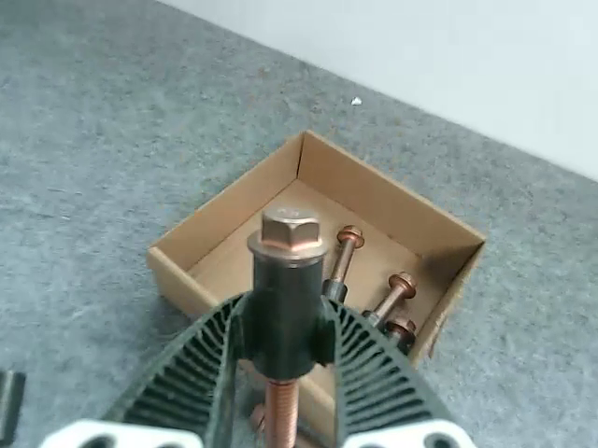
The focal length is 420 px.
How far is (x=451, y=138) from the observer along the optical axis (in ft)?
1.35

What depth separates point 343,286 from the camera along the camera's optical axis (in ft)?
0.91

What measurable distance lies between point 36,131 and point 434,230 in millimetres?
331

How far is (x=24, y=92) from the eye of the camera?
382mm

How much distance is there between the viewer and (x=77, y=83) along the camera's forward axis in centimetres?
39.9

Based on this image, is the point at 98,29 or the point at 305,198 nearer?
the point at 305,198

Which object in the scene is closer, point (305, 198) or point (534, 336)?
point (534, 336)

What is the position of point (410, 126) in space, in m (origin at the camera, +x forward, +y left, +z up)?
(0.415, -0.099, 0.096)

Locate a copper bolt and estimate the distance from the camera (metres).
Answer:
(284, 234), 0.096 metres

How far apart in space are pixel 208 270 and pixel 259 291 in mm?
193

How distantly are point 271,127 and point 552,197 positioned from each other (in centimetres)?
26.1

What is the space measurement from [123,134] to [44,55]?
5.92 inches

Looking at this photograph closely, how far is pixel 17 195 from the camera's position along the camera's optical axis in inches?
12.23

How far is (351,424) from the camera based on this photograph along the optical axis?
78 mm

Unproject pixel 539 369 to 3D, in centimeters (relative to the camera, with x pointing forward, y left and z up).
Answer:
(27.6, -15.0, -9.5)

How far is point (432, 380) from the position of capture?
10.37 inches

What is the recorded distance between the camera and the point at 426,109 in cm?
43.1

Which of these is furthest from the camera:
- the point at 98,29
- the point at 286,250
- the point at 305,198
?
the point at 98,29
